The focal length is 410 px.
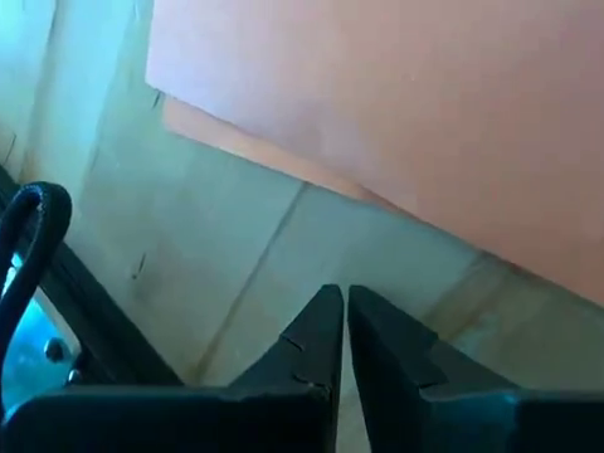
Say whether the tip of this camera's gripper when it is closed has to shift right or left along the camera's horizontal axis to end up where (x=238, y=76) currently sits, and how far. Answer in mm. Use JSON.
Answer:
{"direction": "left", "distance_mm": 29}

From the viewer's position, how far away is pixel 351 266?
112 mm

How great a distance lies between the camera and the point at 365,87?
102mm

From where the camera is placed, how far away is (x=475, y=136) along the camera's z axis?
0.092 metres

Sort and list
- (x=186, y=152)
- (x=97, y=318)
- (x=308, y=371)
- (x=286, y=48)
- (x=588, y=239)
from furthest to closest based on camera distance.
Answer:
(x=97, y=318) > (x=186, y=152) > (x=286, y=48) > (x=588, y=239) > (x=308, y=371)

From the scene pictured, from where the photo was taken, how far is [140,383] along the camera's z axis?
153mm

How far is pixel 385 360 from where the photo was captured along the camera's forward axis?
0.069 m

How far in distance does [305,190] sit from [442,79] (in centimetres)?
4.5

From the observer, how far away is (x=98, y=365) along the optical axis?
0.155m

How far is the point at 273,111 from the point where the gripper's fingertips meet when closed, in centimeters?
5.6

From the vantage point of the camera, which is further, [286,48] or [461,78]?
[286,48]

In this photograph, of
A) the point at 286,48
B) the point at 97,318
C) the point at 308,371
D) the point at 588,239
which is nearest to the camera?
the point at 308,371

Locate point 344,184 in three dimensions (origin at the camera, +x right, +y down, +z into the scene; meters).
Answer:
(0.011, -0.011, 0.109)

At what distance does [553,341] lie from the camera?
9.0 cm

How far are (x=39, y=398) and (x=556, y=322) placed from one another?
0.096 meters

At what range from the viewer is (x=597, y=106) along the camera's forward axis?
80 millimetres

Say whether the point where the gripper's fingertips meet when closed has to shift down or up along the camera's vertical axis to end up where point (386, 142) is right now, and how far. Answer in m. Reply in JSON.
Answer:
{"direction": "up", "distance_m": 0.041}

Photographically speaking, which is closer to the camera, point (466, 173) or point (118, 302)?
point (466, 173)

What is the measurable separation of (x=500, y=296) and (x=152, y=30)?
0.429ft

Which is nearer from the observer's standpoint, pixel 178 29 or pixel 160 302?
pixel 178 29

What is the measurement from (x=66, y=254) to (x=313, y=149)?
0.424 ft

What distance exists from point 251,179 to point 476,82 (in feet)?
0.218

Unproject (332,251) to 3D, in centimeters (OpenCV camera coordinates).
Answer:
(0.9, 0.7, 11.5)

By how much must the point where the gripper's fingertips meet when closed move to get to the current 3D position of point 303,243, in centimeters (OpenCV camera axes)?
(-0.9, -1.5, 0.9)

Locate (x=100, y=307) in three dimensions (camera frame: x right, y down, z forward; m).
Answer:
(-0.083, 0.033, 0.167)

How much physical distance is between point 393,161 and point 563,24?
1.70 inches

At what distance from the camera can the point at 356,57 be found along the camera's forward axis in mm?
102
